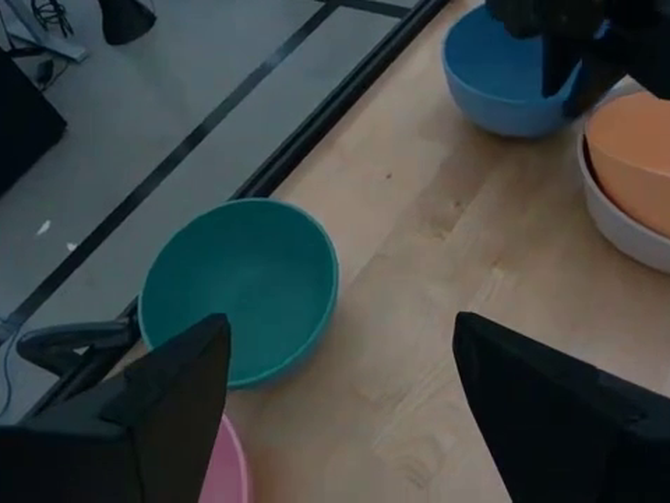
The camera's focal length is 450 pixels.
**Question:** The pink bowl at (226, 482) would vanish from the frame earliest under a pan in which direction, right or left?
**Answer:** right

**Question:** Would panning the wrist camera slightly right bring the grey-white bowl at (667, 256) nearer the image centre?
**Answer:** yes

**Question:** Hooking the grey-white bowl at (667, 256) and towing it leftward across the picture would take it which way, toward the centre or away from the centre?
**Answer:** toward the centre

